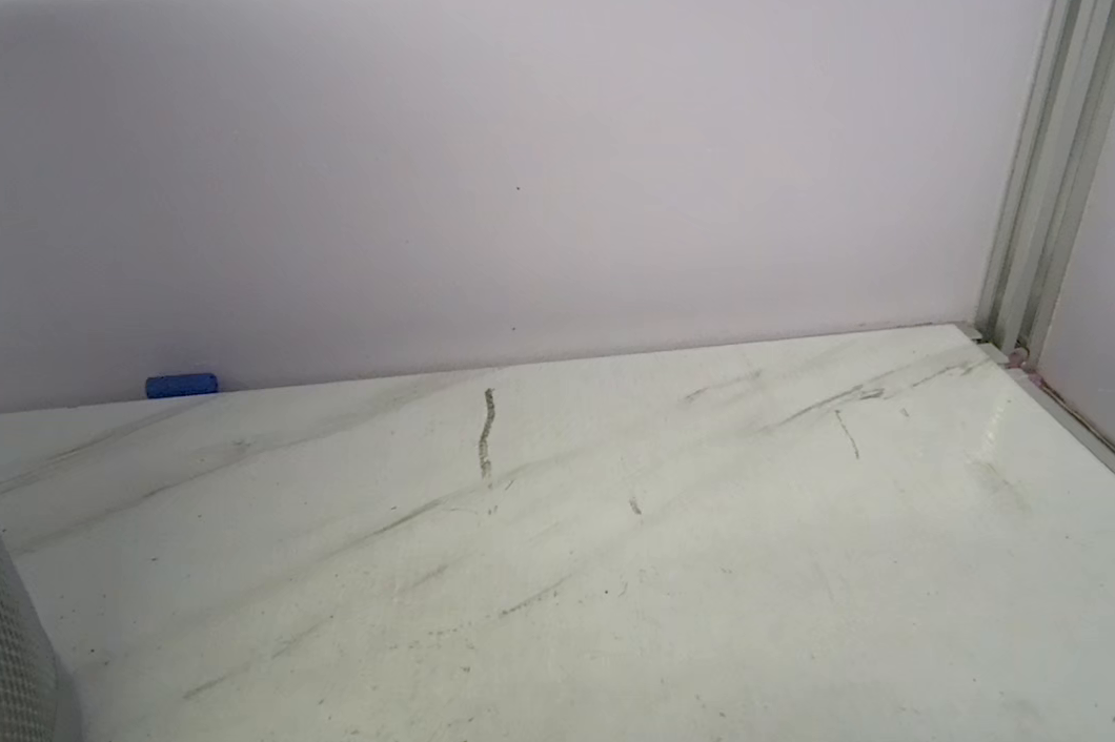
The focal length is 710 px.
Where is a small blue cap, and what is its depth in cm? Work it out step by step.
Pixel: (182, 385)
Edges: (144, 389), (219, 381)
Size in the image = sqrt((219 - 144)^2 + (389 - 381)^2) = 75 px
Actual size: about 4.1 cm
Distance = focal length * actual size / size in the image = 710 * 4.1 / 75 = 38.8 cm
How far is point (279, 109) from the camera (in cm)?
35.0
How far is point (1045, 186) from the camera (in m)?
0.40
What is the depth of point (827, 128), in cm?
39.4
